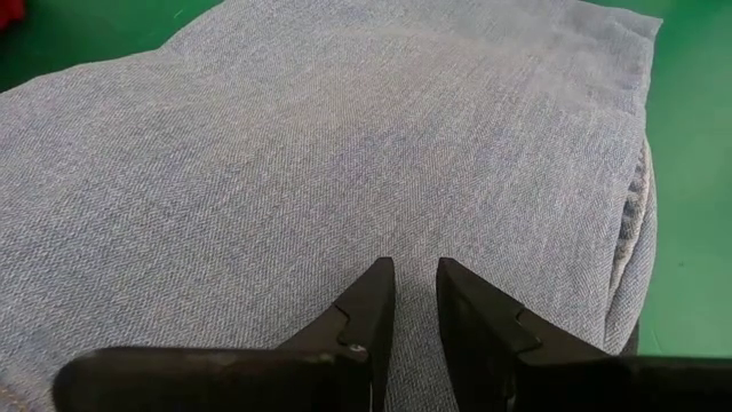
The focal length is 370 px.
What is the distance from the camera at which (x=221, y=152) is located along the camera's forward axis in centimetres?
12.9

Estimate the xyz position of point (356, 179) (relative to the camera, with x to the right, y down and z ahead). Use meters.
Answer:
(-0.005, -0.011, 0.137)

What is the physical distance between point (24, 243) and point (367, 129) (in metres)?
0.11

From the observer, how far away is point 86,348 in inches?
3.86

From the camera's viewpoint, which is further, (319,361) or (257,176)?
(257,176)

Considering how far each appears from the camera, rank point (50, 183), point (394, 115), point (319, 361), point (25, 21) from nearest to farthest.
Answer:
point (319, 361) < point (50, 183) < point (394, 115) < point (25, 21)

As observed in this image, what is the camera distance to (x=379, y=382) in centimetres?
7.1

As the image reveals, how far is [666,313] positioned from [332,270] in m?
0.18

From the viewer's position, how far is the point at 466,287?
0.270ft

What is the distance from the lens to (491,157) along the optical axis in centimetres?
15.5

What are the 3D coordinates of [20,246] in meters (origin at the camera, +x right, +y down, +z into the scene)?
(-0.097, 0.010, 0.101)

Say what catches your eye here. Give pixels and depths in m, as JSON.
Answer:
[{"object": "fabric", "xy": [343, 149], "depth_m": 0.143}]

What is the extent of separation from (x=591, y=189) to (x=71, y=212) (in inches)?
7.43

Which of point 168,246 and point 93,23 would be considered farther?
point 93,23

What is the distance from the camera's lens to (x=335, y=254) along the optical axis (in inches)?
4.82

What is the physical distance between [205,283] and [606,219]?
15.2 centimetres

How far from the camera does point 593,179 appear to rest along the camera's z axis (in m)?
0.16

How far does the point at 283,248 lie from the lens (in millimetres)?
120
